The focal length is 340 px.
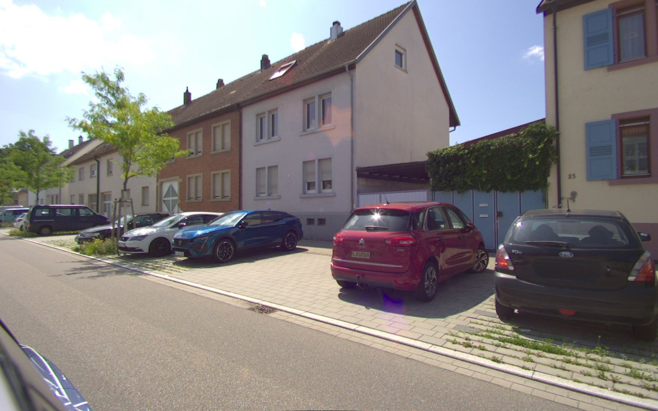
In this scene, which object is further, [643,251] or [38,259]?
[38,259]

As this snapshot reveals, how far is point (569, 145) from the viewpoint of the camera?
31.1ft

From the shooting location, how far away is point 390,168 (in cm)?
1318

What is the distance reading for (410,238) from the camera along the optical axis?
5295 mm

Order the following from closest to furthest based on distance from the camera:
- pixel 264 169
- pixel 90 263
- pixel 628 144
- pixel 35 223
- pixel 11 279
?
pixel 11 279, pixel 628 144, pixel 90 263, pixel 264 169, pixel 35 223

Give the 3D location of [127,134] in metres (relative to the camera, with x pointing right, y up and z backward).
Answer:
(-6.46, 2.24, -11.27)

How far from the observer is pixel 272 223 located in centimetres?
1145

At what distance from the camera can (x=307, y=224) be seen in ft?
52.2

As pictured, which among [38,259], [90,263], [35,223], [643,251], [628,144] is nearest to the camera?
[643,251]

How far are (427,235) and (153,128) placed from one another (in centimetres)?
1101

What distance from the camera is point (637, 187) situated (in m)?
8.58

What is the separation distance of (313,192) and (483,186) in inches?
298

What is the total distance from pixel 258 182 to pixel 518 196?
12599mm

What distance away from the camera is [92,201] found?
37.0 m

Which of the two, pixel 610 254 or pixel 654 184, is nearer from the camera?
pixel 610 254

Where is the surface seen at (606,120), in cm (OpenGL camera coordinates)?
(739, 213, -895)

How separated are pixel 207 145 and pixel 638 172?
67.0 ft

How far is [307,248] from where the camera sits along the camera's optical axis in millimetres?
12793

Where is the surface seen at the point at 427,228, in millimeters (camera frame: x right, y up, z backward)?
(1741, -402, -5719)

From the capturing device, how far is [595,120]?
9061 mm

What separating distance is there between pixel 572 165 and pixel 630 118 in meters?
1.61

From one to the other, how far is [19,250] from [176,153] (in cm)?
778

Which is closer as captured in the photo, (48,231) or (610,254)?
(610,254)
